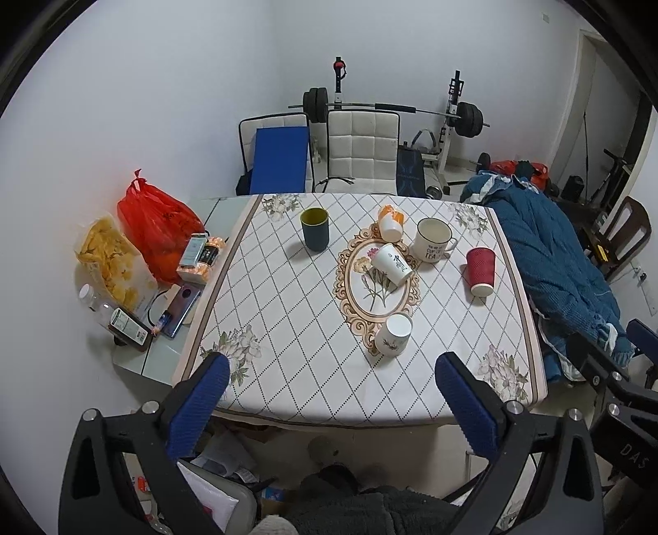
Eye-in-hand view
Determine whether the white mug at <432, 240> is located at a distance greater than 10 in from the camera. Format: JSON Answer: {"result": true}
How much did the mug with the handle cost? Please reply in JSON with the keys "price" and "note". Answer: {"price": null, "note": "The photo can't show what the mug cost."}
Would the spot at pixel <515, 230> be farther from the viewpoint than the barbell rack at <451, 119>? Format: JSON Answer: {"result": false}
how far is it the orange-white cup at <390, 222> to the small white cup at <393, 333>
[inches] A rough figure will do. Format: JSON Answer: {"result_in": 13}
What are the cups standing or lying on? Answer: A table with a patterned white tablecloth
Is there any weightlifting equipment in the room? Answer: Yes, there is a barbell with weights at the back of the room.
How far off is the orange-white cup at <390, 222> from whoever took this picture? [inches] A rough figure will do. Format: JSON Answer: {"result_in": 26}
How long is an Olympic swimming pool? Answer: 50 metres
